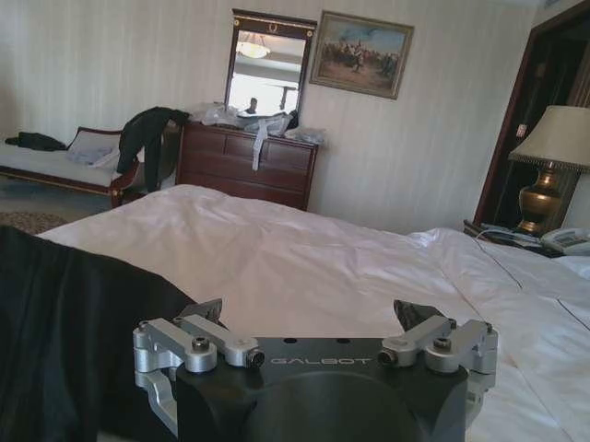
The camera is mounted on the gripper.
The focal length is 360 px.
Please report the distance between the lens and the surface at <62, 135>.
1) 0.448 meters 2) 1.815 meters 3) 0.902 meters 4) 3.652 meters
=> 4) 3.652 meters
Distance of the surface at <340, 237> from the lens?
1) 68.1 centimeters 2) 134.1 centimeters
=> 2) 134.1 centimeters
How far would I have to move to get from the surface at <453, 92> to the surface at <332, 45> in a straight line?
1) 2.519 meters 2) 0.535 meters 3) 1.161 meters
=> 3) 1.161 meters
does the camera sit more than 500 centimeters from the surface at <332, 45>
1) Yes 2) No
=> 2) No
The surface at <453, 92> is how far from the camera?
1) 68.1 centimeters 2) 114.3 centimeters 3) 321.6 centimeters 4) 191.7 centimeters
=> 3) 321.6 centimeters
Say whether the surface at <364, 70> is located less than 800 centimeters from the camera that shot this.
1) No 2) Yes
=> 2) Yes
